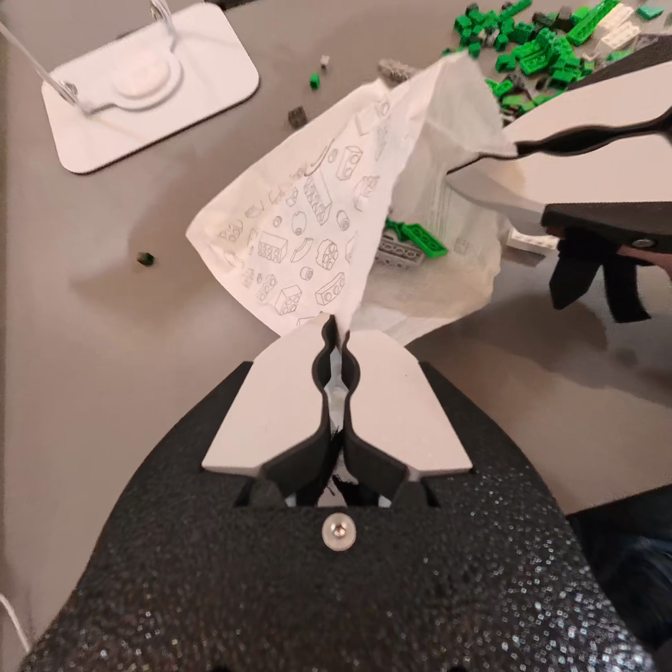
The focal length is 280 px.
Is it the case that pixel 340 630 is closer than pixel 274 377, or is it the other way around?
pixel 340 630

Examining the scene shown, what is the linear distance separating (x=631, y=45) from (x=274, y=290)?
15.80 inches

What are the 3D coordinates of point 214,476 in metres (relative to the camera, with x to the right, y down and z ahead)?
(-0.027, 0.031, 0.062)

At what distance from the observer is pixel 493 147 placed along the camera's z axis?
0.14m

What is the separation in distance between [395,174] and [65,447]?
30.6cm

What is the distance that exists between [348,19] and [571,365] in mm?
418

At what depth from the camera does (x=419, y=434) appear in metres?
0.07

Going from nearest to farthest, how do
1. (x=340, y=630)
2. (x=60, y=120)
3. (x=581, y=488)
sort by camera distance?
(x=340, y=630) < (x=581, y=488) < (x=60, y=120)

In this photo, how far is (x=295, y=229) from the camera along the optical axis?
0.16 m

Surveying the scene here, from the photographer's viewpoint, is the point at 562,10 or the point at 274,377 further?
the point at 562,10

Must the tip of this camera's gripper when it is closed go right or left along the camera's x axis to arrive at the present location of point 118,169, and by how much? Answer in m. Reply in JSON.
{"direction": "left", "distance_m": 0.223}

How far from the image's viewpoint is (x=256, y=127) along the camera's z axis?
0.29m

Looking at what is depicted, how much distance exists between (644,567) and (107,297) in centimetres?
54.0

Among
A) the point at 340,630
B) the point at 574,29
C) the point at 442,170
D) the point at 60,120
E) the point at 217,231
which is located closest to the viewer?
the point at 340,630

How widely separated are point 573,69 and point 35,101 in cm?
57.2

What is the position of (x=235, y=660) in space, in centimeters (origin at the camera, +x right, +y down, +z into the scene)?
(-1.3, 4.3, 3.7)

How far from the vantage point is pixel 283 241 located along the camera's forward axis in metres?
0.17

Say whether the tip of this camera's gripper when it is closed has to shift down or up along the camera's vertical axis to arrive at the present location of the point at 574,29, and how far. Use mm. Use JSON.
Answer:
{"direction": "up", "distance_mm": 285}

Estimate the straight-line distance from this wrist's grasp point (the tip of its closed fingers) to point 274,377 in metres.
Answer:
0.06

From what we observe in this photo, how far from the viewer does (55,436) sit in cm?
22.6

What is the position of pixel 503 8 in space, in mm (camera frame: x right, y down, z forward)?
(172, -338, 291)

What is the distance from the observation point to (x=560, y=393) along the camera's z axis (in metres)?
0.20

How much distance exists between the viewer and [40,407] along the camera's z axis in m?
0.23

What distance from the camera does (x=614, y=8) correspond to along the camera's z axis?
26.8 centimetres

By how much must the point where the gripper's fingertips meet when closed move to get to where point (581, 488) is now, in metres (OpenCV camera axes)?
(0.159, 0.109, 0.040)

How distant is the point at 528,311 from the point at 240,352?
0.746 ft

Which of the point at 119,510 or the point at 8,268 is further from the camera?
the point at 8,268
